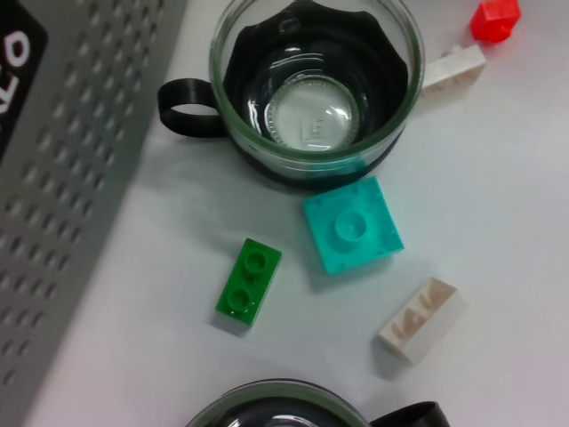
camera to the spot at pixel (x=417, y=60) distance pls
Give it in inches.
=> 8.0 inches
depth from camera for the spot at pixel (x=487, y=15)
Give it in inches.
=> 9.1 inches
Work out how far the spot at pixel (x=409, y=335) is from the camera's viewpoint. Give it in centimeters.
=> 20.1 centimeters
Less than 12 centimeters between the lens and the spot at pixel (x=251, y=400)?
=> nope
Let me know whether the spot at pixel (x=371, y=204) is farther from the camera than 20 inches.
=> nope
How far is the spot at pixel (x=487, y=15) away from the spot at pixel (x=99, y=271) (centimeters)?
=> 19.7 centimeters
